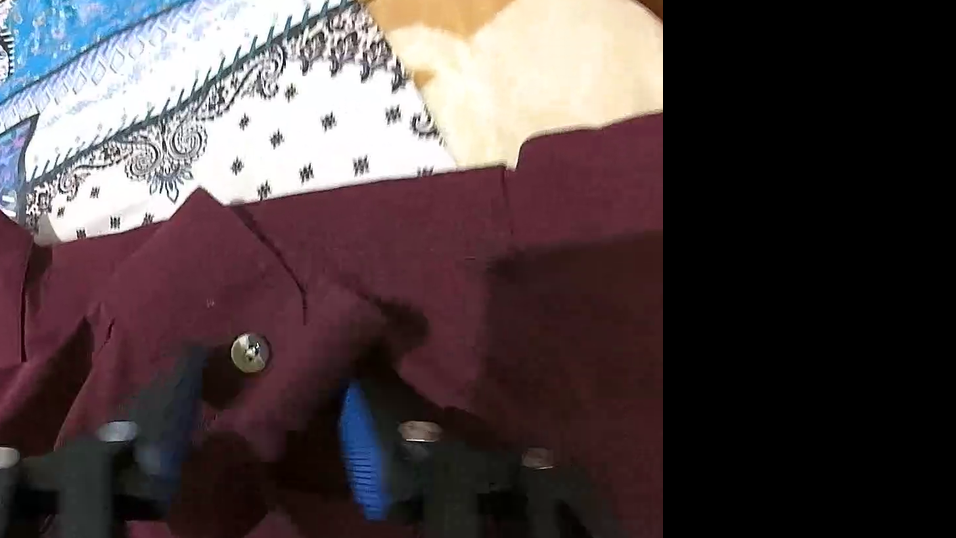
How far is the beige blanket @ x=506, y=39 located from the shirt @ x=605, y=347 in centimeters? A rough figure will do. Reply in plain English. They're about 11 centimeters apart.
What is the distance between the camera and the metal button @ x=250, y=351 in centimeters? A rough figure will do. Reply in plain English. Maybe 12 centimeters.
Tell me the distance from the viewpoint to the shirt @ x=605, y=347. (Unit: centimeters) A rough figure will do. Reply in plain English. 9 centimeters.
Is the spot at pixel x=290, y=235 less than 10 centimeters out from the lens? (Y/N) N
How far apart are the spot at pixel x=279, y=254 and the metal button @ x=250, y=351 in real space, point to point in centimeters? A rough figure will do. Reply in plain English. Around 3 centimeters, point to point.
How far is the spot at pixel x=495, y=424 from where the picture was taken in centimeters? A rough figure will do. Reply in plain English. Estimated at 9 centimeters.
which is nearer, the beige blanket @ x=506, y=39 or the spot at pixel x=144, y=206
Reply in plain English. The beige blanket @ x=506, y=39 is nearer the lens.
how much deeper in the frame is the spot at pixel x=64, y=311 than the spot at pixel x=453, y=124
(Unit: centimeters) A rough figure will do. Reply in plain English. About 2 centimeters further away.
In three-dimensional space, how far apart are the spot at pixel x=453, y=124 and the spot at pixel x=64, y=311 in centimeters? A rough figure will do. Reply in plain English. I'd say 18 centimeters.
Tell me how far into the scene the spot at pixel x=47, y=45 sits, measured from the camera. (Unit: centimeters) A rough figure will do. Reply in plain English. The depth is 30 centimeters.
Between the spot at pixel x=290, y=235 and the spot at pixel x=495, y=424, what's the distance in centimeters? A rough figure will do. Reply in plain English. Looks like 8 centimeters.
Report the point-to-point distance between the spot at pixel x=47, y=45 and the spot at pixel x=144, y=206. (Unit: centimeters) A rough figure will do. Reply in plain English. Around 31 centimeters, point to point.
